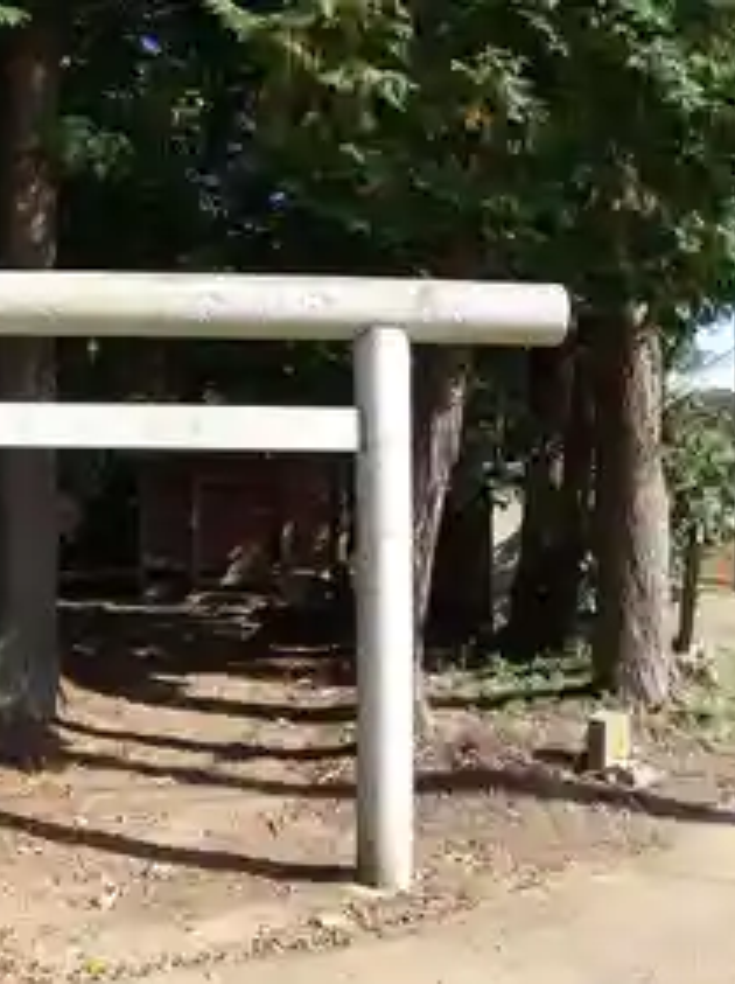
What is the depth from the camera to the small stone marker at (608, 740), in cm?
1043.0
